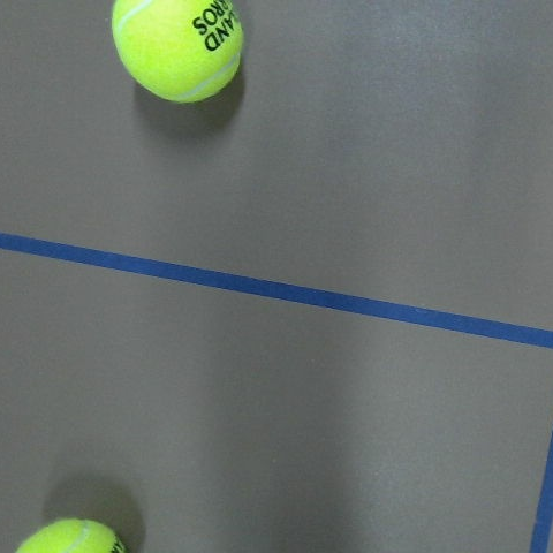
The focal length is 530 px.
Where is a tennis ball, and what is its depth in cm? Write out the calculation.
Position in the image: (180, 46)
Edges: (118, 51), (241, 51)
Apparent size = 241 − 118 = 123 px
True size ≈ 6.5 cm
Depth = focal length × true size ÷ apparent size = 530 × 6.5 ÷ 123 = 28.0 cm
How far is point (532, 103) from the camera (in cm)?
31.7
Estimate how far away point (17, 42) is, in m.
0.34
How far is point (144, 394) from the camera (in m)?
0.34
